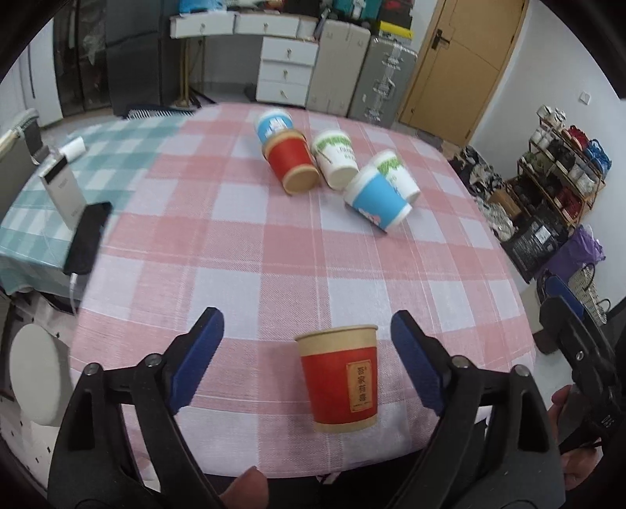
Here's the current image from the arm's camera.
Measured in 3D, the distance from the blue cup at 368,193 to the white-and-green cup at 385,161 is 93 millimeters.
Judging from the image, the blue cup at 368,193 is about 87 millimeters long.
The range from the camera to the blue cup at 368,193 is 318 millimeters.
